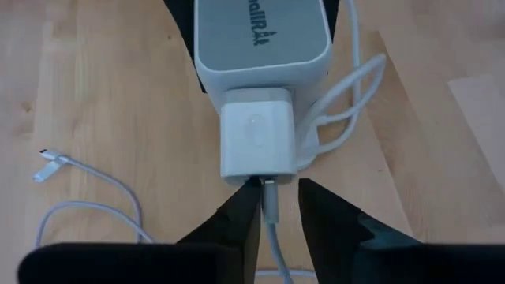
Describe the move, relative to the hand, that would put the fingertips at the small white charger block at (259, 142). Measure in metres. left by 0.008, then up by 0.022, then back by 0.003
Describe the move, relative to the hand, that would put the fingertips at the plug at (271, 207). Measure in metres. left by 0.003, then down by 0.003, then back by 0.009
Describe the move, relative to the hand, that would put the fingertips at the USB at (115, 211). Measure in metres. left by 0.134, then down by 0.077, then forward by 0.095
